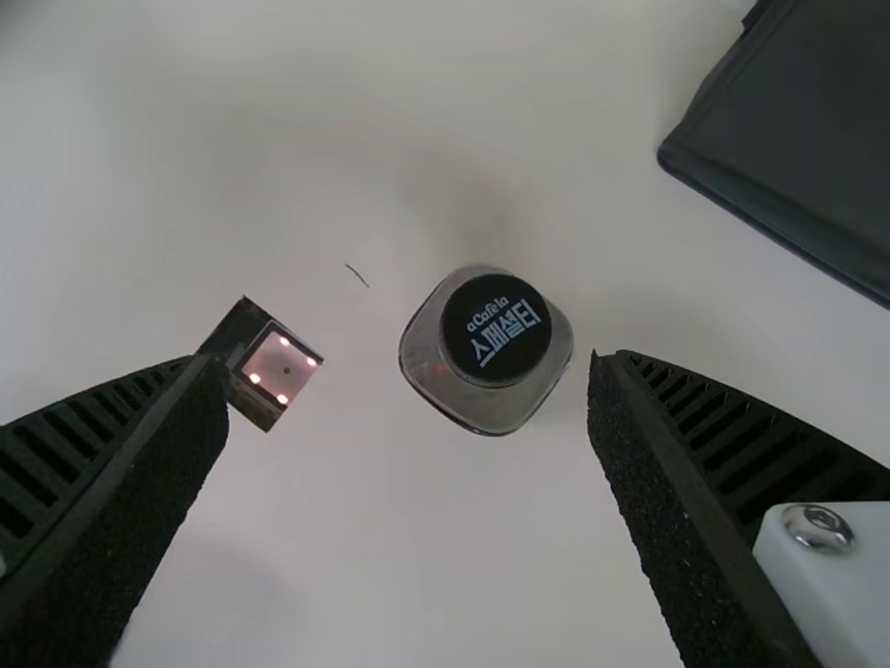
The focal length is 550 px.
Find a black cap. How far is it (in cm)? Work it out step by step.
Position in the image: (495, 327)
Edge pixels: (496, 274), (496, 386)
Size in pixels = 386 - 274 = 112 px
Physical size ~ 3.9 cm
Depth = focal length * physical size / size in pixels = 550 * 3.9 / 112 = 19.2 cm
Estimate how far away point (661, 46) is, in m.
0.389
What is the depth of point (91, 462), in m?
0.079
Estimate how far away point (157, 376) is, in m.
0.104
